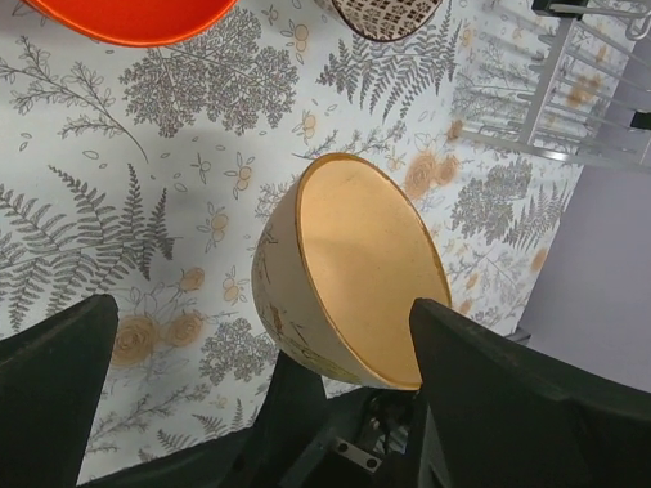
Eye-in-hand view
Looking down the gripper's axis, the fingertips are behind the beige bowl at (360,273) by 7 centimetres.
The lateral move that lines the hand up with the beige bowl is 5 centimetres right.
